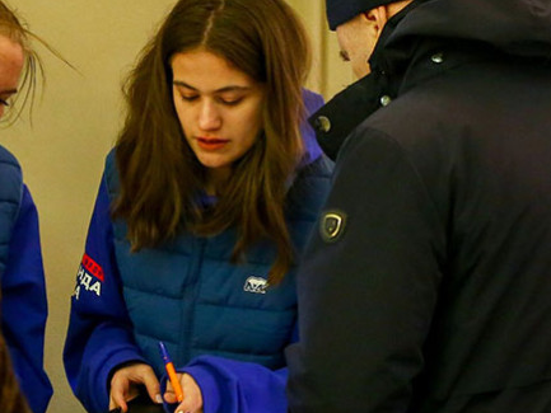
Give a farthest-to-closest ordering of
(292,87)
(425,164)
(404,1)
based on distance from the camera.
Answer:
(292,87) > (404,1) > (425,164)

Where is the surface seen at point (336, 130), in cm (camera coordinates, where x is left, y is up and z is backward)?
(-7, 9, -184)

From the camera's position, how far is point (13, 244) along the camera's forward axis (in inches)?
91.1

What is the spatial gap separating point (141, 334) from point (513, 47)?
34.1 inches

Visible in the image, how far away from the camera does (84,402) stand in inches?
88.5

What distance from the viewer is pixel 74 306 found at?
7.62 ft

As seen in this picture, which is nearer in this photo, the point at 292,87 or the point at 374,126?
the point at 374,126

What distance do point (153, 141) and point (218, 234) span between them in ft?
0.57

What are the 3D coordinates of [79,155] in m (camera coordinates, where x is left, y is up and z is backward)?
(0.39, 0.10, -2.95)

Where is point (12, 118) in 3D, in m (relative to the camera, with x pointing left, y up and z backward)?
(0.51, 0.17, -2.86)

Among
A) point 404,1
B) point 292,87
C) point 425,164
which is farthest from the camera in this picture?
point 292,87

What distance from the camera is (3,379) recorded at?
1.61 metres

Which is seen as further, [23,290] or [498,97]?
[23,290]

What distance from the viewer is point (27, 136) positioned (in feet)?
9.55

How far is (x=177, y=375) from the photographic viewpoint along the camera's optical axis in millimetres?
2053

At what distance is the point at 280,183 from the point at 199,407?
1.21ft

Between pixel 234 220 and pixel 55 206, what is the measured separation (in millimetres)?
814

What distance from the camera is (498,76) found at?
1660mm

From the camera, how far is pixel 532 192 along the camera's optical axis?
5.28 feet

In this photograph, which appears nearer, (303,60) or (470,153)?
(470,153)

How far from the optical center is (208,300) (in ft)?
7.29

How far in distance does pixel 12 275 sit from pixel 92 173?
682 mm

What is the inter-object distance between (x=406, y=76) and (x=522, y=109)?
0.15 metres
